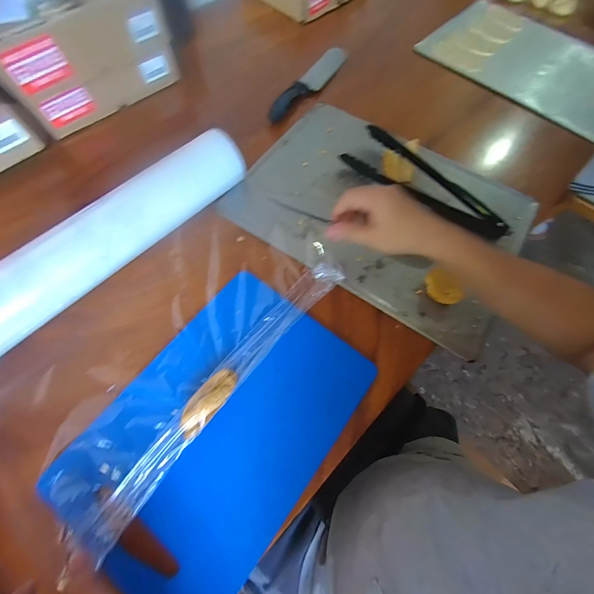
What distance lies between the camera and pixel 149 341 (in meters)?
0.370

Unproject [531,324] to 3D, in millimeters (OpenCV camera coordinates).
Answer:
(274, 32, 329)

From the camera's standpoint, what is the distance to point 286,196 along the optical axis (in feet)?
1.544

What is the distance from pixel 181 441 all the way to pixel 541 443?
1306 millimetres

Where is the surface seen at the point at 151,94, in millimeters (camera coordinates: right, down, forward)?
(-293, -409, 567)

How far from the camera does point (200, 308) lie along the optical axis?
38.5 cm

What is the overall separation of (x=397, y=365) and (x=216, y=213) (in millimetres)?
341

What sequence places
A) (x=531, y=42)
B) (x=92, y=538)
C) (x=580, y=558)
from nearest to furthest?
(x=580, y=558) < (x=92, y=538) < (x=531, y=42)

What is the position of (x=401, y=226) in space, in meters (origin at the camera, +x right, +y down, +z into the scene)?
(0.125, -0.084, 0.336)

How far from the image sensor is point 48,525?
29.6 cm

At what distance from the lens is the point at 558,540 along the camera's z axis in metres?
0.194

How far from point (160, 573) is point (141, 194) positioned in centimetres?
41.9

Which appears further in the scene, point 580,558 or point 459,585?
point 459,585

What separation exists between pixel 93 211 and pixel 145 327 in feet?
0.507

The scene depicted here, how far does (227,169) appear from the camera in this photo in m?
0.415

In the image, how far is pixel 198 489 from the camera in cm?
31.1

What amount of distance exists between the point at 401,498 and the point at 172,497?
258mm

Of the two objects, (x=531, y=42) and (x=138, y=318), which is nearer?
(x=138, y=318)

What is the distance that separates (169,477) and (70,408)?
0.158m

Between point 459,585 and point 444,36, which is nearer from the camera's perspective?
point 459,585

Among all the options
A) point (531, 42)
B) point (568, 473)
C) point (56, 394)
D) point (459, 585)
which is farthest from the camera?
point (568, 473)

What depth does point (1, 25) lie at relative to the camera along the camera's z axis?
14.85 inches

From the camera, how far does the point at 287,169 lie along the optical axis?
1.616 ft
